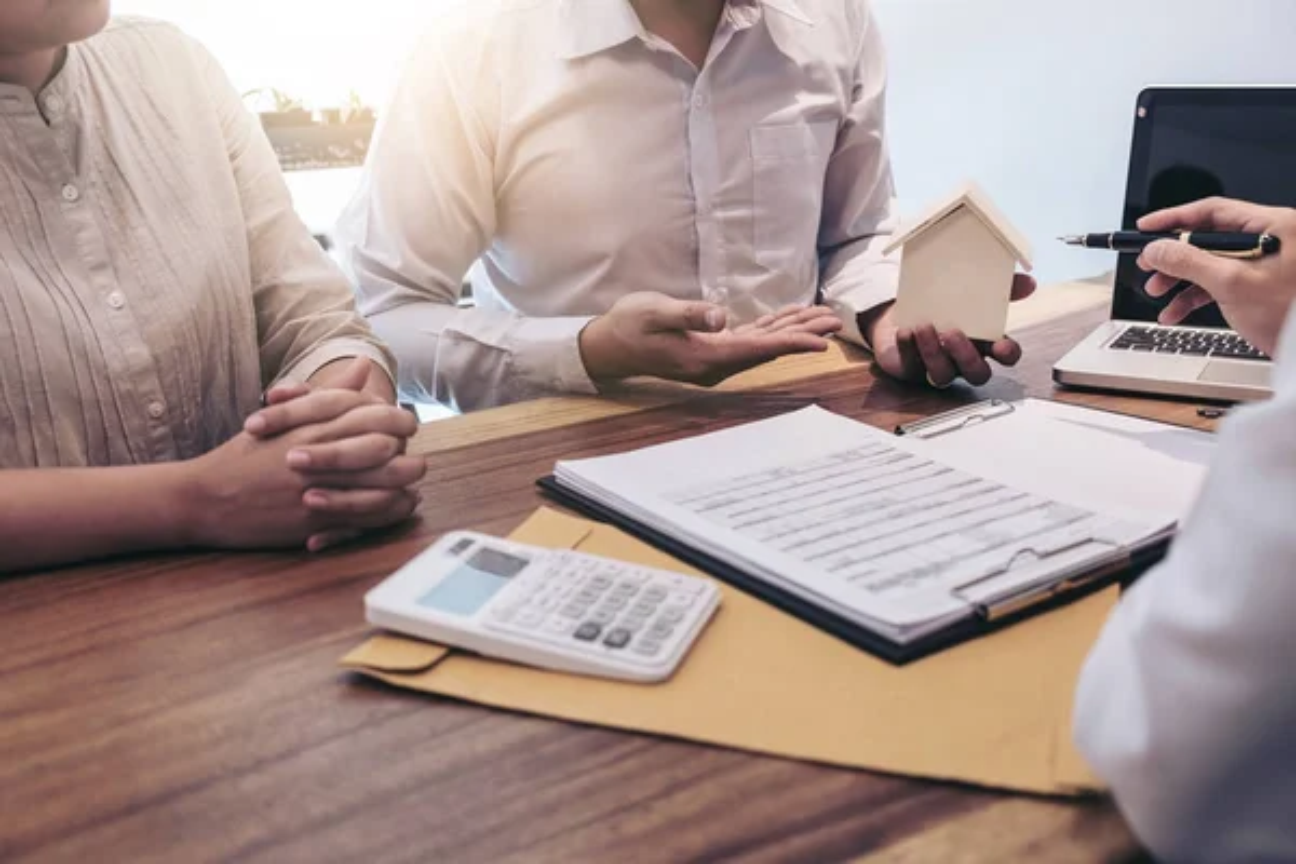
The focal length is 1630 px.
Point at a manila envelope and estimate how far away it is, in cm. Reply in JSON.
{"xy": [802, 685], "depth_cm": 68.3}
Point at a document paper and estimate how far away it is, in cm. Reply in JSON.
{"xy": [860, 517], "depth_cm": 80.1}
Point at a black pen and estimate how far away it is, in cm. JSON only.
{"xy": [1182, 236], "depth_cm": 100.4}
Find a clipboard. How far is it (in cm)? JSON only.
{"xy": [867, 638], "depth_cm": 70.4}
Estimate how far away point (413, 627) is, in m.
0.721
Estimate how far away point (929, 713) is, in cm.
66.2
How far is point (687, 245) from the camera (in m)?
1.283
